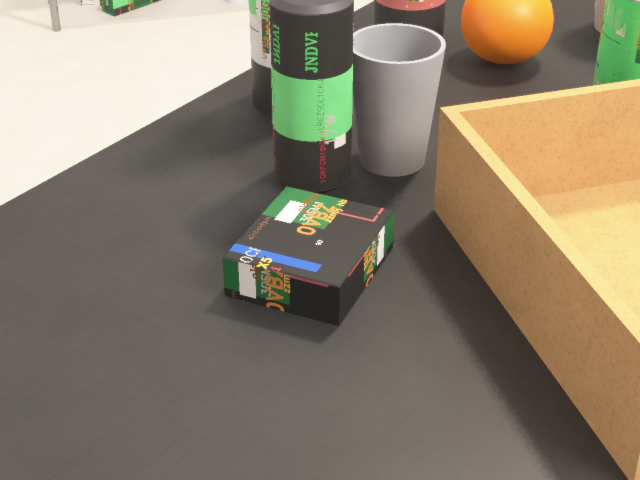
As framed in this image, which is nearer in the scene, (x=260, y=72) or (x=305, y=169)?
(x=305, y=169)

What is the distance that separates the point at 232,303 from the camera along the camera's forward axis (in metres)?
0.67

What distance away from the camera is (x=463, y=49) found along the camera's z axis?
0.97 meters

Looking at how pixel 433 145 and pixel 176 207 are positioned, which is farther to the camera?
pixel 433 145

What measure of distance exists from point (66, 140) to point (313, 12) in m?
1.59

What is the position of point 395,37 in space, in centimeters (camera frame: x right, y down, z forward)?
(5.2, -13.9, 79.3)

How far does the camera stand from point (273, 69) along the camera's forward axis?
2.424 feet

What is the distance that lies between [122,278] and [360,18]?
427mm

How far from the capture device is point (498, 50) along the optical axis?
0.91 meters

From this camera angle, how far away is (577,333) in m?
0.58

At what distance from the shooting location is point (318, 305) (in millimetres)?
652

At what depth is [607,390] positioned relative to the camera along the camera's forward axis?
0.56 m

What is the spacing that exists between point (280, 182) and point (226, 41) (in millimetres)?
1881

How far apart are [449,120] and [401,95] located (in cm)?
5.8

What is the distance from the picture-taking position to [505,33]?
903 millimetres

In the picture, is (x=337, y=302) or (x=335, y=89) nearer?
(x=337, y=302)

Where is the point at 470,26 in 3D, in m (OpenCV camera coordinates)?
(0.120, -0.170, 0.919)
